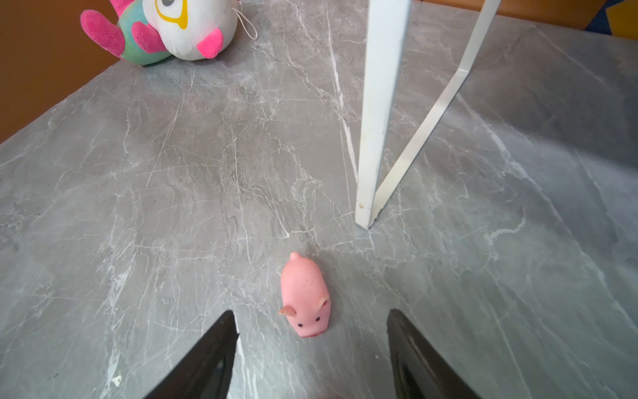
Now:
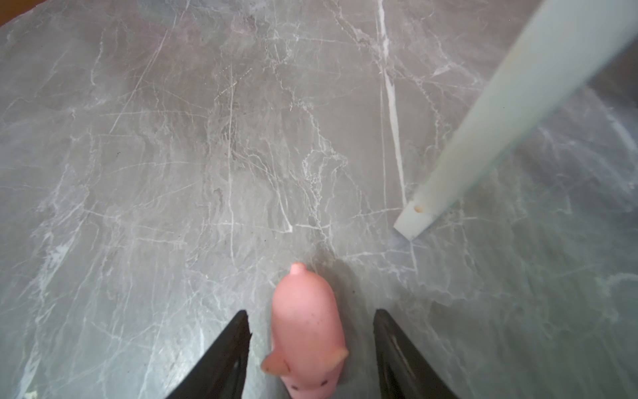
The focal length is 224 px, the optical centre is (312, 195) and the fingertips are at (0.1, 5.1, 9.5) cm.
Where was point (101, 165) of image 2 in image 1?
[143, 211]
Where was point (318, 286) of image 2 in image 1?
[309, 263]
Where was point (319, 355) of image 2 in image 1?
[312, 302]
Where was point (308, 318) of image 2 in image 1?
[304, 282]
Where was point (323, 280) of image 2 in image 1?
[312, 261]
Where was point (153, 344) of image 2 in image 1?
[201, 328]
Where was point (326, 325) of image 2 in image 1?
[316, 285]
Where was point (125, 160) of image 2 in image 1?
[161, 205]
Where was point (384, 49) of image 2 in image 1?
[340, 101]
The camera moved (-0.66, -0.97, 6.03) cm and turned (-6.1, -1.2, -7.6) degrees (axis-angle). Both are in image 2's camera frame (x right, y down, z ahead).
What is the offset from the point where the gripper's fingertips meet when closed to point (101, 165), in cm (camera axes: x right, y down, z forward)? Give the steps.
Match in image 1: (143, 211)
Lens distortion: small
Corrected for the turn = (143, 211) rotated by (6.1, 1.2, 7.6) degrees = (151, 165)
Shift in x = 151 - 101 = 50 px
Pixels from centre = 151 - 312 = -161 px
Depth = (focal length * move right - pixels from centre * move ahead) / shift = (224 * (-0.66) - (-161) * 6.03) / 50 = (-147.84 - (-970.83)) / 50 = 822.99 / 50 = 16.5 cm
Right of the camera ~ -15.5 cm
Down from the camera ~ -2.0 cm
From the fingertips = (right, down, depth) - fingertips = (-15.5, -2.0, 16.5) - (0.1, 5.1, 9.5) = (-15.6, -7.1, 7.0) cm
Between the fingers? no
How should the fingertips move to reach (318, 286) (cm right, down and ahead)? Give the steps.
Match in image 1: (309, 263)
Lens distortion: small
Corrected for the turn = (309, 263) rotated by (6.1, 1.2, 7.6) degrees = (307, 237)
Shift in y = 237 - 286 = -49 px
Pixels from centre = 237 - 195 = 42 px
Depth = (focal length * move down - pixels from centre * move ahead) / shift = (224 * (-0.97) - 42 * 6.03) / (-49) = (-217.28 - 253.26) / (-49) = -470.54 / (-49) = 9.6 cm
Right of the camera ~ 0.3 cm
Down from the camera ~ 3.6 cm
From the fingertips = (right, down, depth) - fingertips = (0.3, 3.6, 9.6) - (0.1, 5.1, 9.5) = (0.2, -1.5, 0.1) cm
Between the fingers? maybe
